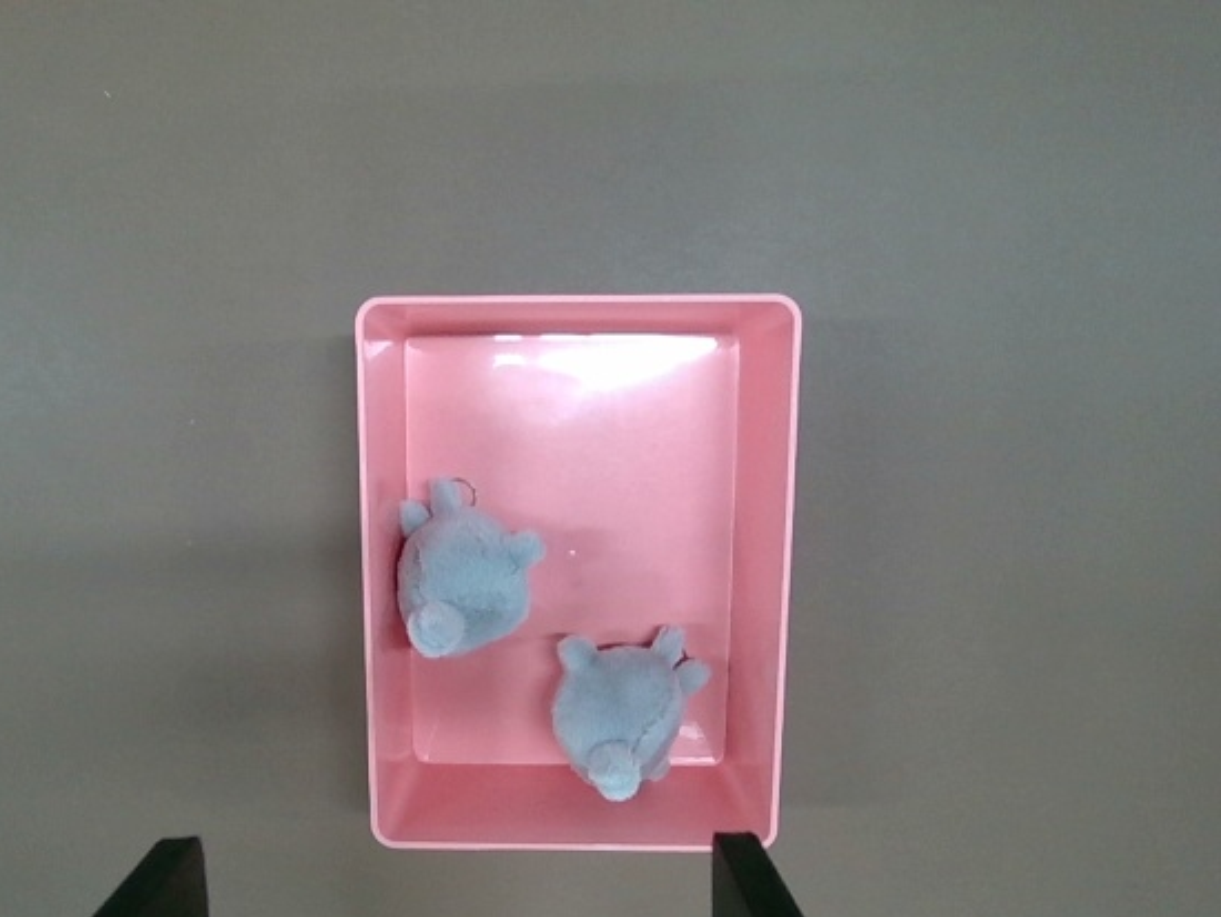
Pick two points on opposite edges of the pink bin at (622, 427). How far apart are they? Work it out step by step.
True span ≈ 24.5 cm
Opposite edges: (365, 572), (789, 572)
Span in pixels = 789 − 365 = 424 px
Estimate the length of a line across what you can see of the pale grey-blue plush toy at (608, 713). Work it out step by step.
True span ≈ 8.2 cm
Opposite edges: (553, 713), (682, 713)
Span in pixels = 682 − 553 = 129 px
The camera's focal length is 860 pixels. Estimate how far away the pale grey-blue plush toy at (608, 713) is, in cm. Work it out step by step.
Distance = focal length × true span / span in pixels = 860 × 8.2 / 129 = 54.7 cm
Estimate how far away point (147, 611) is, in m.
0.600
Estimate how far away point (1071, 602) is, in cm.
57.6
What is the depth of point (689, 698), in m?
0.595
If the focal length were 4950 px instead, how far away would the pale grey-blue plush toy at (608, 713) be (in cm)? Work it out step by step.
Distance = focal length × true span / span in pixels = 4950 × 8.2 / 129 = 314.7 cm
